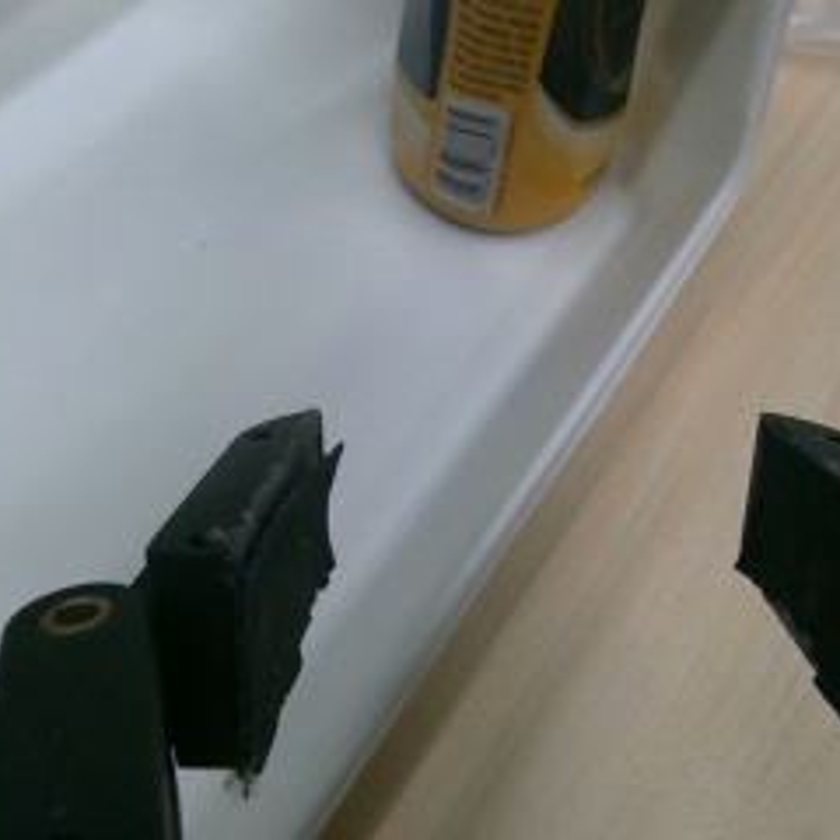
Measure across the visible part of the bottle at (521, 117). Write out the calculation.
Actual size: about 5.7 cm
Endpoints: (393, 117), (624, 117)
Size in pixels = 624 - 393 = 231 px
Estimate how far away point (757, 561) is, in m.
0.10
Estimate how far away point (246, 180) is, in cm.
20.6
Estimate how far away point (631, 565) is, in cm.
17.5
